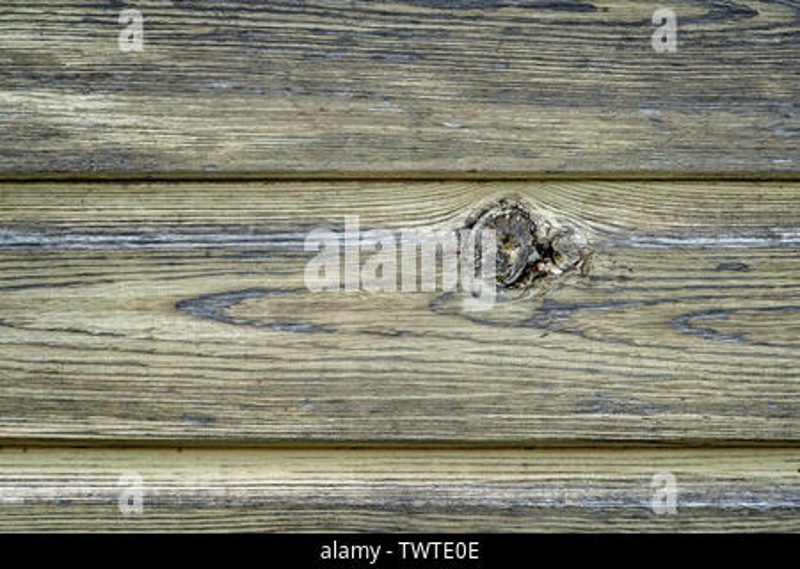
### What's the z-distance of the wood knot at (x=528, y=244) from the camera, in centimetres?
That's 45.6 cm.

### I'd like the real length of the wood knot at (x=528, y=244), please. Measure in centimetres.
Maybe 5.7 cm.

